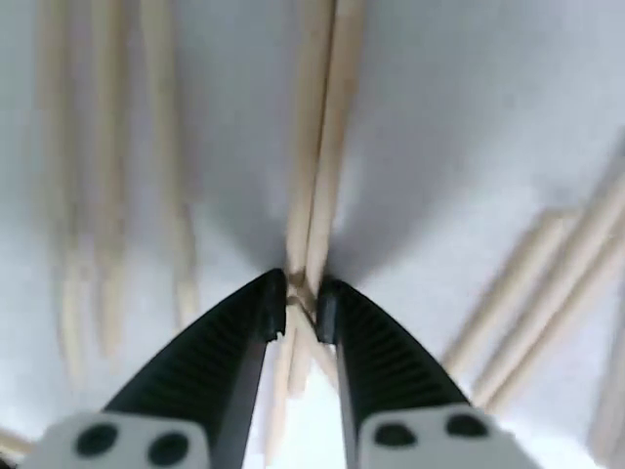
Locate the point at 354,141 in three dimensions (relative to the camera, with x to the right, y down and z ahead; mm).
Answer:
(8, -23, 107)

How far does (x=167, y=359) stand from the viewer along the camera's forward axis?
96 millimetres

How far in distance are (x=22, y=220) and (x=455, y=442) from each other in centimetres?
12.4

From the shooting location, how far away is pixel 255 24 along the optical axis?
0.314 feet

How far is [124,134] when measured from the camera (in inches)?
4.34

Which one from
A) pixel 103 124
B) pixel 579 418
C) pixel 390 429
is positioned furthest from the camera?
pixel 579 418

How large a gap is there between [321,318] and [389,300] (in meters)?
0.02

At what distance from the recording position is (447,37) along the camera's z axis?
9.4cm

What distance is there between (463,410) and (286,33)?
0.09 meters

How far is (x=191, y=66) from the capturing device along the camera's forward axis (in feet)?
0.33

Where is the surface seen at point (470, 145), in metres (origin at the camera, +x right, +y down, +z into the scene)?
(0.035, -0.021, 0.105)

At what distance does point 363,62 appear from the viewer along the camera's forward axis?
9.7 cm

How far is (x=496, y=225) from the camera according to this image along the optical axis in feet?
0.38

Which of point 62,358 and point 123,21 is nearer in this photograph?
point 123,21

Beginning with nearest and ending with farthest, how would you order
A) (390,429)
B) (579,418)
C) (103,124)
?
(390,429), (103,124), (579,418)

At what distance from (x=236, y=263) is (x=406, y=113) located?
6.3 cm

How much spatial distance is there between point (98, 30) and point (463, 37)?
0.261ft

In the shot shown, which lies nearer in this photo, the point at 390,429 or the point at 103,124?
the point at 390,429

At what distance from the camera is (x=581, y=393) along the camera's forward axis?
0.476 ft

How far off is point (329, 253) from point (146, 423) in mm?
64

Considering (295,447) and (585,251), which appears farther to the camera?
(295,447)

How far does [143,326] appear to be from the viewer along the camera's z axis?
14.3 centimetres

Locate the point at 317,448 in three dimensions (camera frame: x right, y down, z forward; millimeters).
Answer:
(-2, 82, 170)
